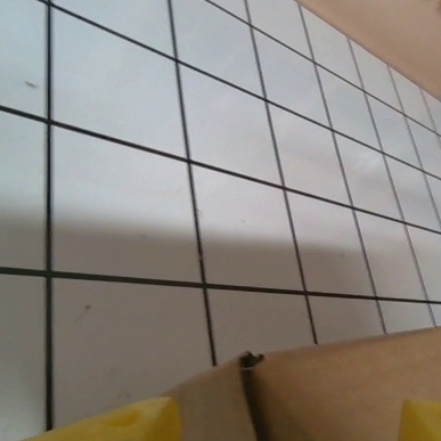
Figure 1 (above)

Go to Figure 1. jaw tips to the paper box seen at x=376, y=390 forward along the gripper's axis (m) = 0.027
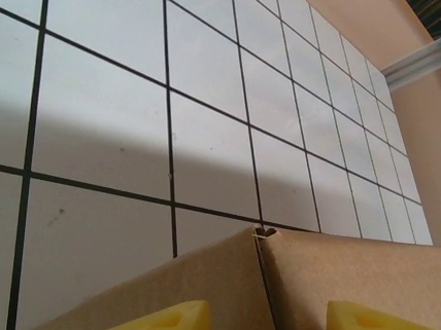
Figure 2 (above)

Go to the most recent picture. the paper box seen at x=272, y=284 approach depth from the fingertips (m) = 0.006
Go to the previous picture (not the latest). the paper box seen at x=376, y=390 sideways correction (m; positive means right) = +0.025
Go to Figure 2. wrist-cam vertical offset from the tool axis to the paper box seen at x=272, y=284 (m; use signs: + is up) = +0.005
